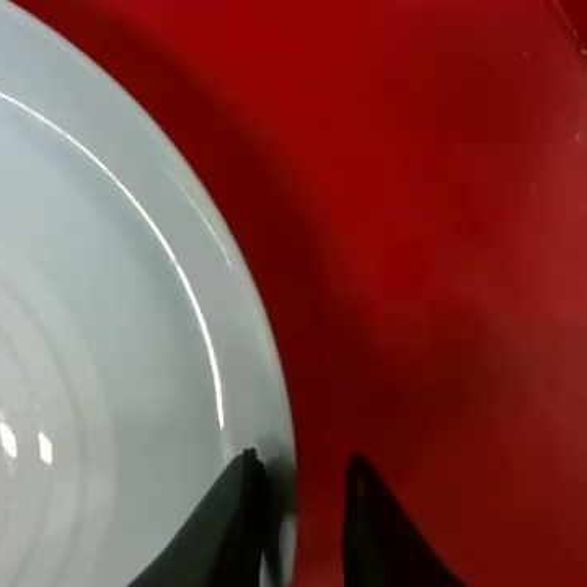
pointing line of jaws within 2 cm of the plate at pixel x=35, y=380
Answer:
no
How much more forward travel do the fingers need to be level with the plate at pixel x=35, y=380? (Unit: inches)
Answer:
0.9 in
